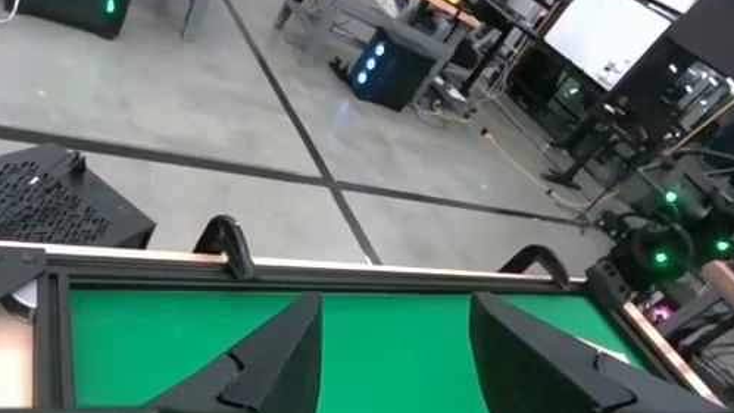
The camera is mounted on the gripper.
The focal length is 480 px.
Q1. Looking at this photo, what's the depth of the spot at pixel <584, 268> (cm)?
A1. approx. 336.3 centimeters

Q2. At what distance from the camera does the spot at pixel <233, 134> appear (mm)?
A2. approx. 2251 millimeters

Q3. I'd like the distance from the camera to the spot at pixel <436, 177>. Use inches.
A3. approx. 124.5 inches

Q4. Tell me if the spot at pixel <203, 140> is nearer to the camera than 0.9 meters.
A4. no

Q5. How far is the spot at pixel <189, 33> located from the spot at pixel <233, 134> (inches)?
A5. approx. 34.4 inches

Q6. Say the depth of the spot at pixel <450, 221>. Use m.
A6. approx. 2.783 meters

